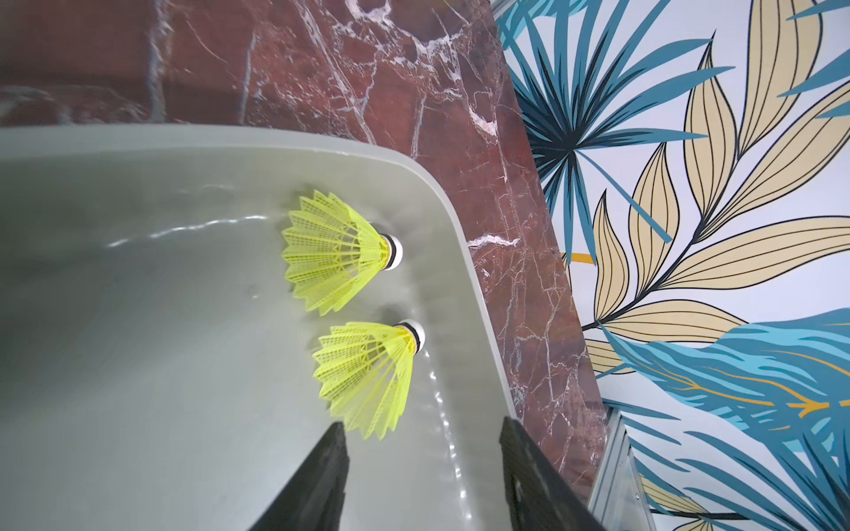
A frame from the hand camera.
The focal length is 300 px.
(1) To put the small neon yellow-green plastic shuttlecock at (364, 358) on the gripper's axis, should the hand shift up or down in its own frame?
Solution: Go down.
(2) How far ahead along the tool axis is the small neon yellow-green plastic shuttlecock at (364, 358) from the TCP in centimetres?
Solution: 9.8 cm or so.
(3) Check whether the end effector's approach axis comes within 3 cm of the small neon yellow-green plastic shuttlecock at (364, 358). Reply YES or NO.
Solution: NO.
